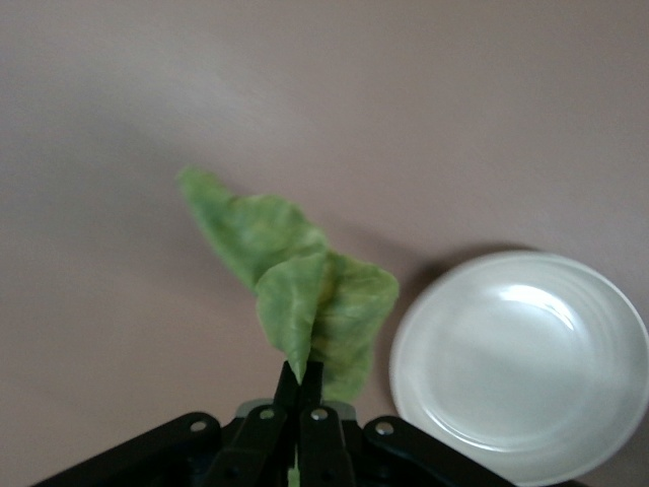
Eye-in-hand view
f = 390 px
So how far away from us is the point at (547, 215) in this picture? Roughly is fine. 31 cm
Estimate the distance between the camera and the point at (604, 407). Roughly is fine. 32 cm
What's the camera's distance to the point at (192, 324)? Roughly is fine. 36 cm
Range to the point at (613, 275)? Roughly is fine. 32 cm
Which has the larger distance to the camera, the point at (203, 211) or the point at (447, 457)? the point at (203, 211)
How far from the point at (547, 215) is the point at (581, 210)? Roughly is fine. 3 cm
